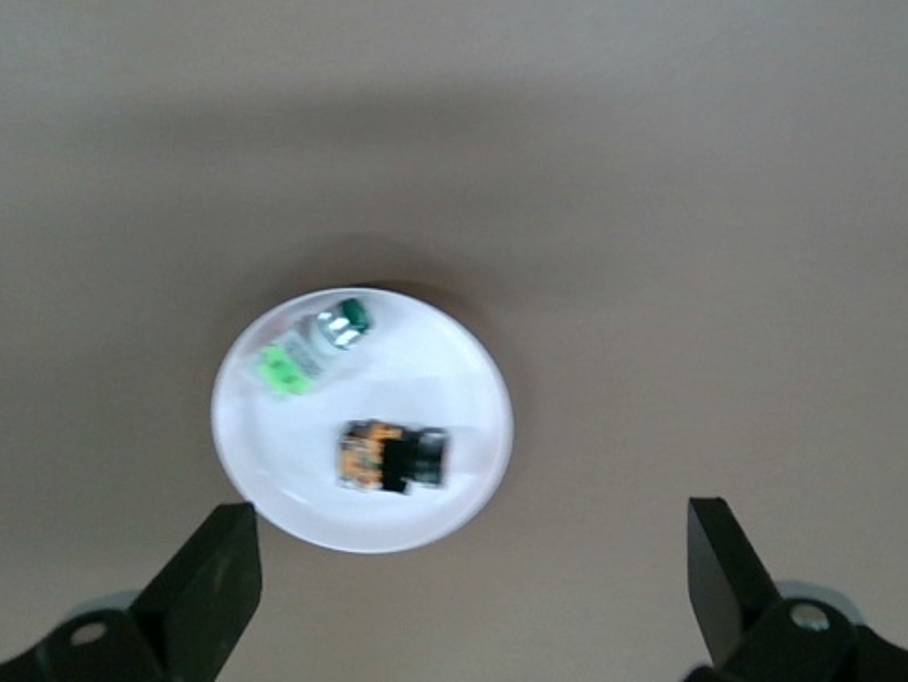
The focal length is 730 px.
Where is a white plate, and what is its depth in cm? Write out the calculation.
Position in the image: (417, 372)
Edges: (213, 421), (511, 421)
Apparent span = 511 − 213 = 298 px
Actual span ≈ 18.7 cm
Distance from the camera = focal length × actual span ÷ apparent span = 730 × 18.7 ÷ 298 = 45.8 cm
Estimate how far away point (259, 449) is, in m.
0.474
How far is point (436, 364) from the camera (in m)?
0.463
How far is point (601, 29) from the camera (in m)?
0.414
